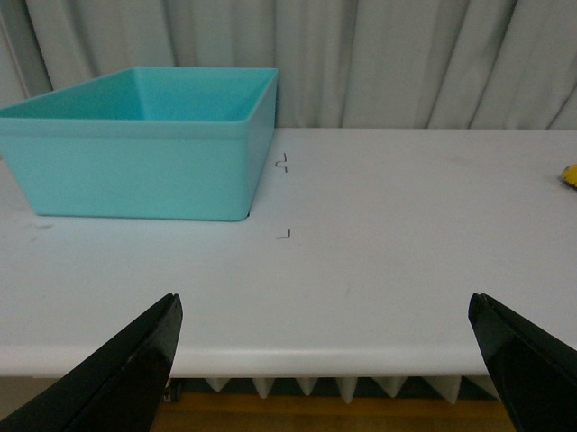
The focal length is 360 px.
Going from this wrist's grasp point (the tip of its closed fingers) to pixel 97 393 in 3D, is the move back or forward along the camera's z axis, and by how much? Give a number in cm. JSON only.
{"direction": "back", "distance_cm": 3.8}

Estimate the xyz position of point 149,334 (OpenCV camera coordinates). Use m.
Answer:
(-0.031, 0.025, 0.081)

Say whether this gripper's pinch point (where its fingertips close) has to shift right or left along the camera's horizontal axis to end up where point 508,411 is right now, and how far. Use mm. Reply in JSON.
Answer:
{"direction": "right", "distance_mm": 44}

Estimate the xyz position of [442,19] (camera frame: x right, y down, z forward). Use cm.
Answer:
(23.7, -31.1, 54.8)

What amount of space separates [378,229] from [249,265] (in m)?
0.15

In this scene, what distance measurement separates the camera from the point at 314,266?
336 millimetres

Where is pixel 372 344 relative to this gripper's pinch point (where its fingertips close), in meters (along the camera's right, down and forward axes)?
(0.053, 0.069, 0.160)

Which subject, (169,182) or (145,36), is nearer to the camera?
(169,182)

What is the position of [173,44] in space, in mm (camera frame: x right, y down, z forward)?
(-182, -281, 566)

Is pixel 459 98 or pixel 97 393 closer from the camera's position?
pixel 97 393

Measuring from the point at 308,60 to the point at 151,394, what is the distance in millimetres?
576

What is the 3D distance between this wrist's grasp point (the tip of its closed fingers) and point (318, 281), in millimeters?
221

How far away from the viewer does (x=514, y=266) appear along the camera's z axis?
13.52 inches

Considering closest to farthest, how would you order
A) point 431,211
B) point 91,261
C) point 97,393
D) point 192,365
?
point 97,393 → point 192,365 → point 91,261 → point 431,211

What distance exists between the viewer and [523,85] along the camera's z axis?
589 millimetres

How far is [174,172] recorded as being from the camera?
14.06 inches

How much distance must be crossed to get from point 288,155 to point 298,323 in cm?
34.6

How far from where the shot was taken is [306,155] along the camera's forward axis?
0.57 meters

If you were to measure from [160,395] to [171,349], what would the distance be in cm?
1.1

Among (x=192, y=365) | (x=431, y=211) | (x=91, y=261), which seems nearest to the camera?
(x=192, y=365)

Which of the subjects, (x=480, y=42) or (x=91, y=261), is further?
(x=480, y=42)

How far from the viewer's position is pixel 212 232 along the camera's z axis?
0.38 metres

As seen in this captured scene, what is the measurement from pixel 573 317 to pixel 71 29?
723 mm

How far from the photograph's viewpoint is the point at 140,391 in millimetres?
78

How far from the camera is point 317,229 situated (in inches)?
15.42

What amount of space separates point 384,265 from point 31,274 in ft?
1.07

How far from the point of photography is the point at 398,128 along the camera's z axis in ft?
2.08
